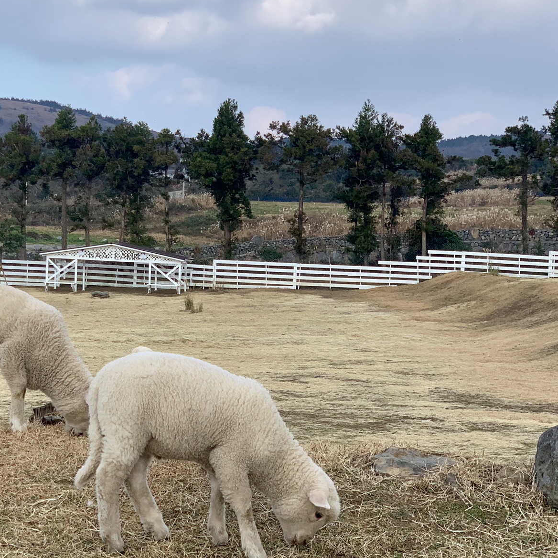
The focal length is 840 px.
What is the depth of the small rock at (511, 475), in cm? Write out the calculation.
Edges: (498, 471), (530, 481)
Physical size ≈ 24.8 cm
Apparent size = √((530 - 498)² + (481 - 471)²) = 34 px
Depth = focal length · physical size / apparent size = 840 · 24.8 / 34 = 612.7 cm
